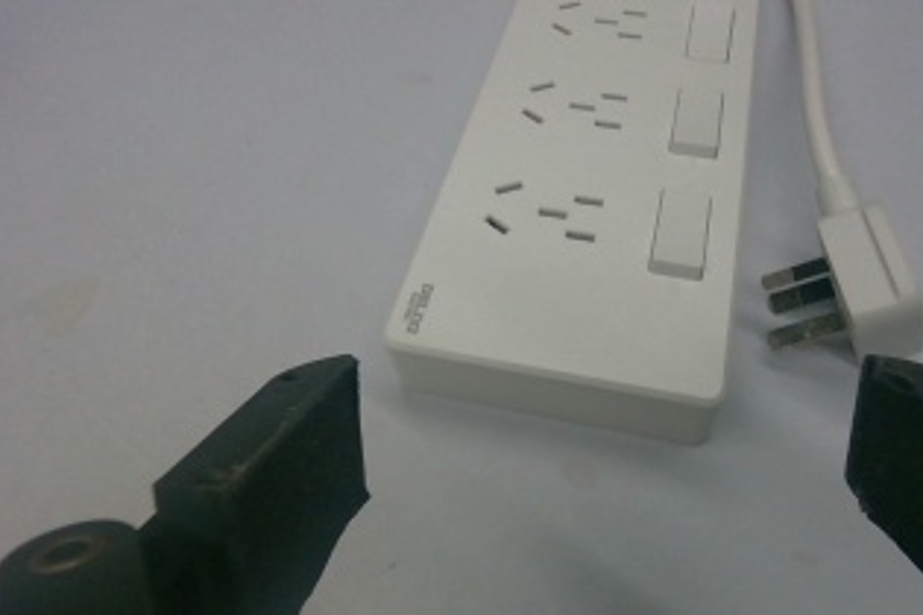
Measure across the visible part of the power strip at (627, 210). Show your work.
Actual span ≈ 8.5 cm
Edge pixels: (440, 191), (740, 223)
Apparent span = √((740 − 440)² + (223 − 191)²) = 302 px
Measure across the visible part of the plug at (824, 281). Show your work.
Actual span ≈ 3.8 cm
Edge pixels: (763, 281), (915, 281)
Apparent span = 915 − 763 = 152 px
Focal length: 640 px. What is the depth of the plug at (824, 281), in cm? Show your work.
Distance from the camera = focal length × actual span / apparent span = 640 × 3.8 / 152 = 16.0 cm
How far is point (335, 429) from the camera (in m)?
0.086
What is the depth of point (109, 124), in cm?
23.8
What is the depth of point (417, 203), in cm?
21.4
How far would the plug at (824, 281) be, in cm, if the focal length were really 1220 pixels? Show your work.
Distance from the camera = focal length × actual span / apparent span = 1220 × 3.8 / 152 = 30.5 cm
